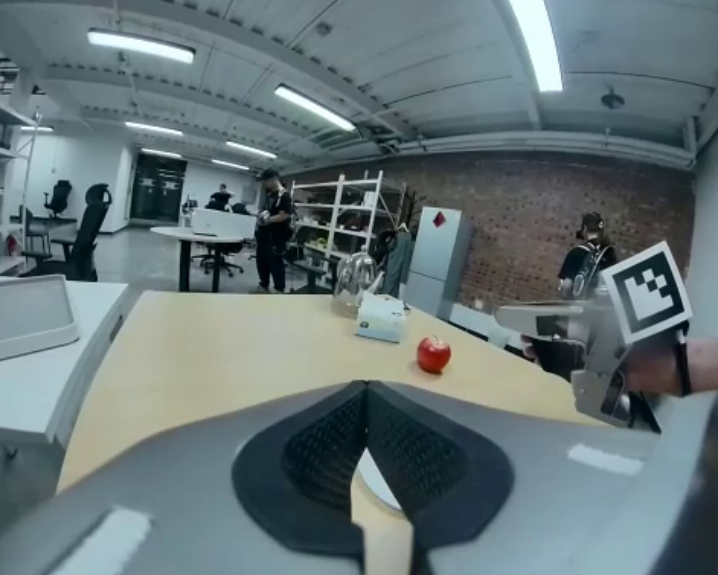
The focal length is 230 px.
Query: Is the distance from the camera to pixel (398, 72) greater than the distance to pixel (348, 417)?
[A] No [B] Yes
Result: B
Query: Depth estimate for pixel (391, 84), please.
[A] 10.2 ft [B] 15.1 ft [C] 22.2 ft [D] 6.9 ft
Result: D
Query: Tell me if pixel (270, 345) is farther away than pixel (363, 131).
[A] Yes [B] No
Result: B
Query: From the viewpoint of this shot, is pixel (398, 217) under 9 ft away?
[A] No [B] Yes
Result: A
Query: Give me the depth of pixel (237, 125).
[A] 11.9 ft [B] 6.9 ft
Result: A
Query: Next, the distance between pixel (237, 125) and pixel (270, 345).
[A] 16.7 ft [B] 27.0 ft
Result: A
